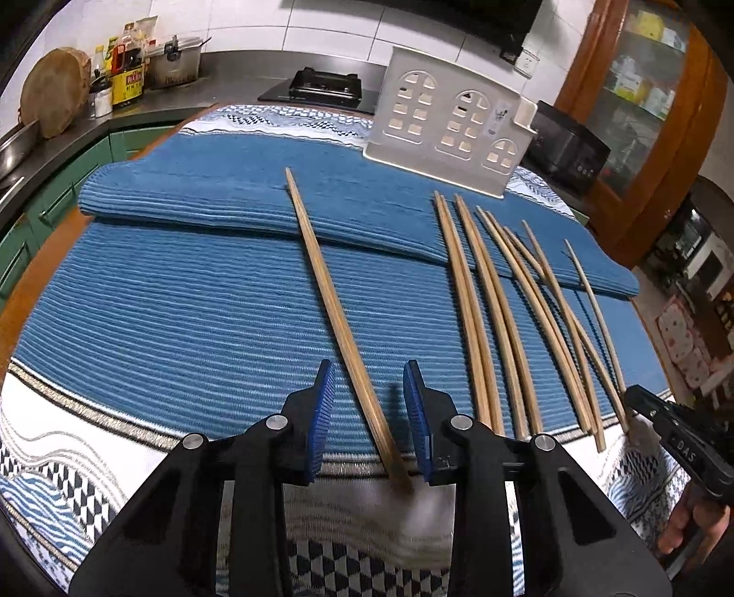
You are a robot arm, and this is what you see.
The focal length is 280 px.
The single pale chopstick at (330, 299) and the spot at (487, 425) are 11.2 cm apart.
The spot at (565, 386) and the spot at (155, 262) are 30.3 cm apart.
The spot at (455, 302) and the spot at (563, 109) are 133.4 cm apart.
The spot at (154, 301) and the spot at (350, 536) are 16.0 cm apart.
Judging by eye, the single pale chopstick at (330, 299) is 15.9 cm from the camera.
The spot at (565, 386) sits 16.6 cm from the camera.
Along the camera's viewing axis, the spot at (350, 536) is 8.7 cm out.
